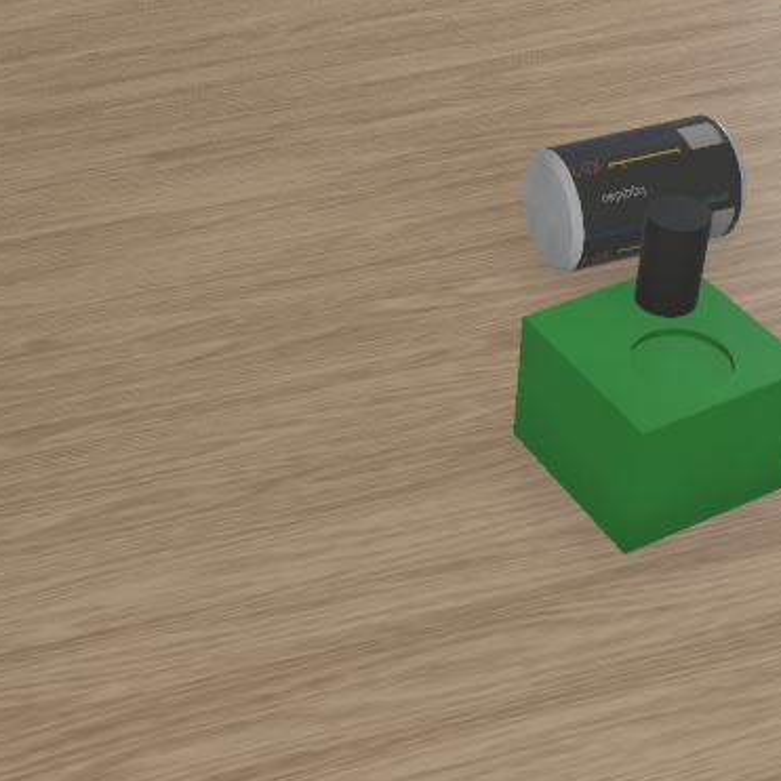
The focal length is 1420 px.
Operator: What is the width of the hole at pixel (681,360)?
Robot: 0.048 metres
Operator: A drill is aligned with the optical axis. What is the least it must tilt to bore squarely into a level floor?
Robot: 49°
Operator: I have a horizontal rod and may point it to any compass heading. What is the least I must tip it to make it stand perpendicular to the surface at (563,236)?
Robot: 0°
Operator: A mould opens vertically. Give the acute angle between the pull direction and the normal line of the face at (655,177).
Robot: 43°
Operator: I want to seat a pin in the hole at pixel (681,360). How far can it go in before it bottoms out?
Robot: 0.004 metres
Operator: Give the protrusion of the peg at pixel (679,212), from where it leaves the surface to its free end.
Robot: 0.051 metres
